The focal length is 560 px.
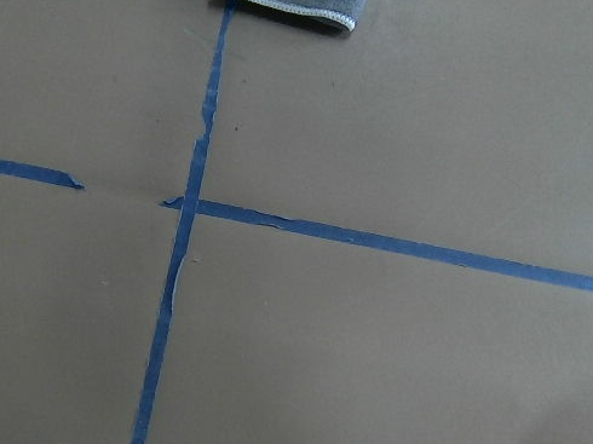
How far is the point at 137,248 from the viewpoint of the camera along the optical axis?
0.382m

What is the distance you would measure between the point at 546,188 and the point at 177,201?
0.837 ft

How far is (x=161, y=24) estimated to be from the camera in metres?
0.394

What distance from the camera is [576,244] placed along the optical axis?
390mm

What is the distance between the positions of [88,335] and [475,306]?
26.5 centimetres

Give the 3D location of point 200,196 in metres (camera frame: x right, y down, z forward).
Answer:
(-0.067, -0.018, 0.386)

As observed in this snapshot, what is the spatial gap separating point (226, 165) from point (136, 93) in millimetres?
81

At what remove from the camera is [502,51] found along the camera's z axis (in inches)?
15.69

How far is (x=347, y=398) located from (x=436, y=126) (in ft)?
0.647

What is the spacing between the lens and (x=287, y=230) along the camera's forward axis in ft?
1.266

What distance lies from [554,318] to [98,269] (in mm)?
315

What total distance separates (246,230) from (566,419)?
0.833ft

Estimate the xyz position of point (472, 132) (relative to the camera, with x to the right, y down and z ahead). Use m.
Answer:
(0.122, -0.062, 0.394)

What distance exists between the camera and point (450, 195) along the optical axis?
1.280 feet

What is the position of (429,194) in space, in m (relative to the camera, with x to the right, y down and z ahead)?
(0.091, -0.019, 0.390)

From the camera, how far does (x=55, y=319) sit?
1.237ft

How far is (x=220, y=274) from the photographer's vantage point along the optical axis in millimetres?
383

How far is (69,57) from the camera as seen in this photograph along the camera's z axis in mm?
391
